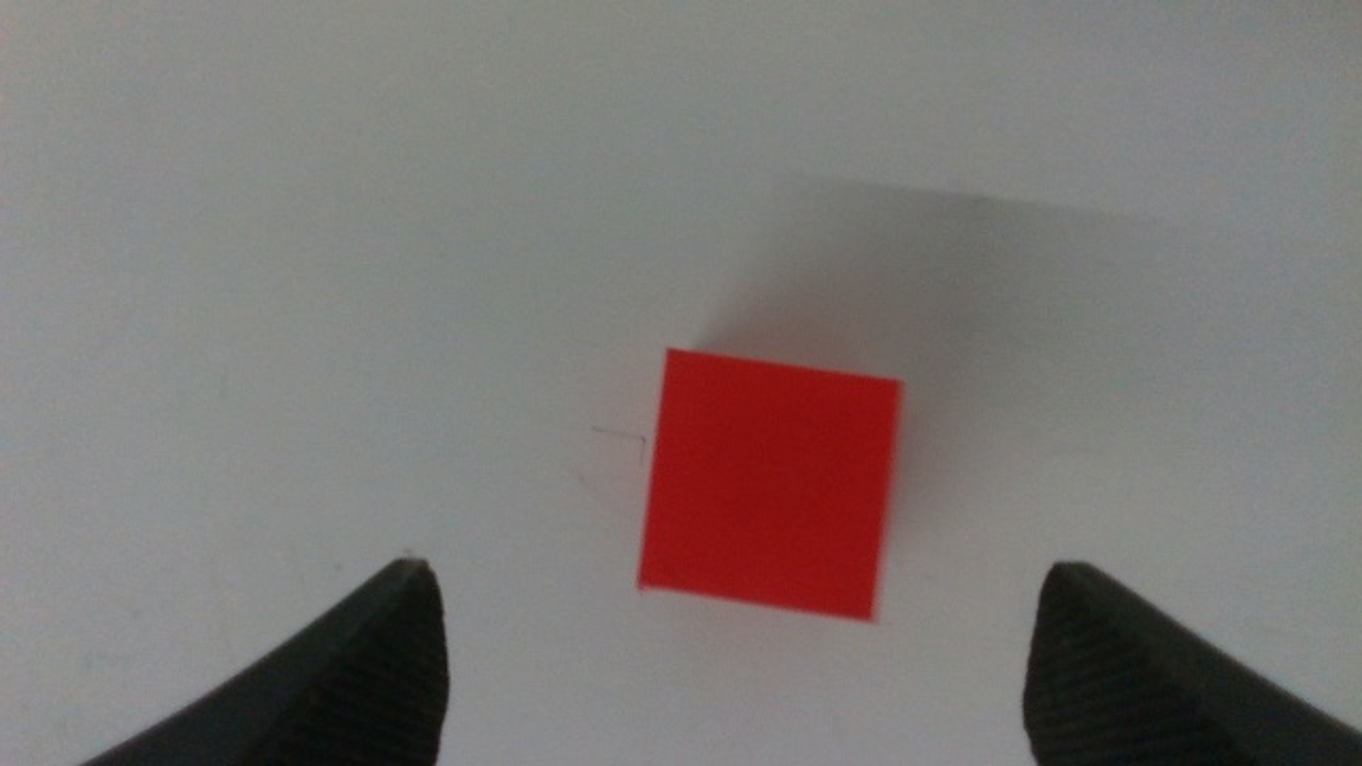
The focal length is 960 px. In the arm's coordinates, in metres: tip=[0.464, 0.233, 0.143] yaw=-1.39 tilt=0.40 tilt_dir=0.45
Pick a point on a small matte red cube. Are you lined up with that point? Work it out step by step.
Small matte red cube: at (773, 454)
Going straight down, the gripper lands at: (758, 545)
Gap right in the image ≈ 0.003 m
Gap up in the image ≈ 0.019 m
Image right, in the arm's axes = (cos(yaw), sin(yaw)) = (cos(-1.39), sin(-1.39)) = (0.180, -0.984)
Image up, in the arm's axes = (-sin(yaw), cos(yaw)) = (0.984, 0.180)
Move = gap right × image right + gap up × image up = 0.003 × (0.180, -0.984) + 0.019 × (0.984, 0.180) = (0.019, 0.000) m
Target = tip + move = (0.464, 0.233) + (0.019, 0.000) = (0.483, 0.233) m
Distance to move = √(0.019² + 0.000²) = 0.019 m
Lined up (within 0.02 m)? 0.019 < 0.02, so yes
